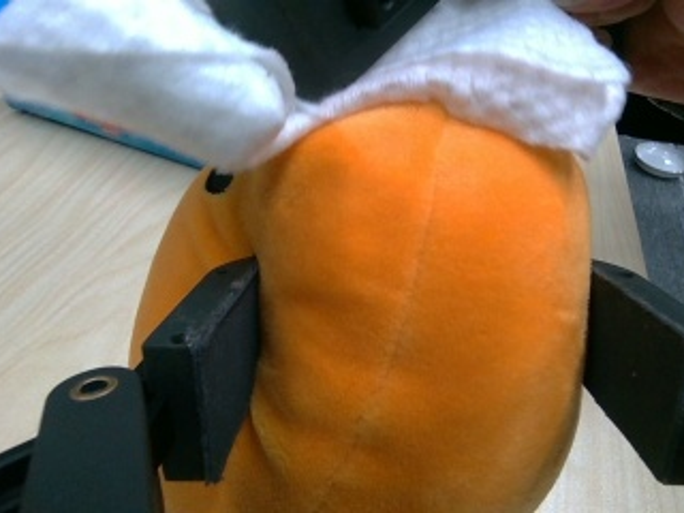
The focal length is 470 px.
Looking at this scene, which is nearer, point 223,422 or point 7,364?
point 223,422

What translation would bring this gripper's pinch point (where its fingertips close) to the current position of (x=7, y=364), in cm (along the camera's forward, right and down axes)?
(7.9, -14.9, 3.5)

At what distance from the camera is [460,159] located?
0.071 m

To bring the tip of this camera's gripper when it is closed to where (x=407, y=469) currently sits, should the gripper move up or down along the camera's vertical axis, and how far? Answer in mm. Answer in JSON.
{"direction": "down", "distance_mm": 27}

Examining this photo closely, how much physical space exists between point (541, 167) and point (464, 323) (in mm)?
28

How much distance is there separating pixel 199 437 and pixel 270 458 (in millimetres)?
18

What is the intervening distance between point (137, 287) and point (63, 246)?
5.1cm

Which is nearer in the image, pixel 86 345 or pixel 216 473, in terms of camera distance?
pixel 216 473

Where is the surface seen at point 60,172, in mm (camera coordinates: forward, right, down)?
(279, -161, -49)

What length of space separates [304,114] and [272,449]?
5.7cm

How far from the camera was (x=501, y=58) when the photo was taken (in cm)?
8.2

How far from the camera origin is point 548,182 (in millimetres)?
73

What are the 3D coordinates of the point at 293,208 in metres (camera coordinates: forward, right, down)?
(0.076, -0.008, -0.008)

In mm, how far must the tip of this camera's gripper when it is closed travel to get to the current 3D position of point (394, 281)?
42

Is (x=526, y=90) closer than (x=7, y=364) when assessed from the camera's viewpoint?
Yes

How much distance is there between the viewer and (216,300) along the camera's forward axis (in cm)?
7.6

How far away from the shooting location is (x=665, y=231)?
118.5cm

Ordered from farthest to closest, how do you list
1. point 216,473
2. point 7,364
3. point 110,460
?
1. point 7,364
2. point 216,473
3. point 110,460

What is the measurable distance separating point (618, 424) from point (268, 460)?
0.201ft

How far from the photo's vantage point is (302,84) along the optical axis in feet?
0.254

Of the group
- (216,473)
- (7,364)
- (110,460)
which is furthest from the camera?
(7,364)

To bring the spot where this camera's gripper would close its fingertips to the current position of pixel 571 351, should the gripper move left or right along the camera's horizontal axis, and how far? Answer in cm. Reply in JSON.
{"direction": "right", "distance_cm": 2.2}

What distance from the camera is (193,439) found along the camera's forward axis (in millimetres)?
67

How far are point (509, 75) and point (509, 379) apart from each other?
52 millimetres

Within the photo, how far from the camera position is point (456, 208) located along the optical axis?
0.228 feet

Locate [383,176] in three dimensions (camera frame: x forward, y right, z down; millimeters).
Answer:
(70, 6, -12)

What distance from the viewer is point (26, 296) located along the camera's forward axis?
8.47 inches
